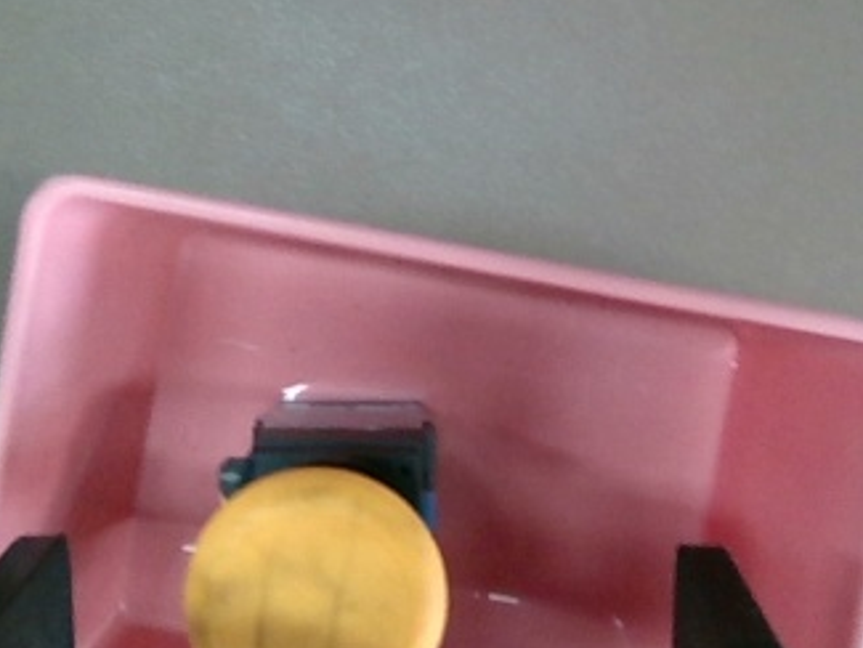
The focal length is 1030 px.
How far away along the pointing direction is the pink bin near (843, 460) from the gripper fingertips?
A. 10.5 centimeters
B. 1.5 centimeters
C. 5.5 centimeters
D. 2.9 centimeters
B
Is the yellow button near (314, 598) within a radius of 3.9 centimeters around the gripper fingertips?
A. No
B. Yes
B
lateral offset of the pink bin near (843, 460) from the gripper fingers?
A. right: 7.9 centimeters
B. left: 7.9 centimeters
A
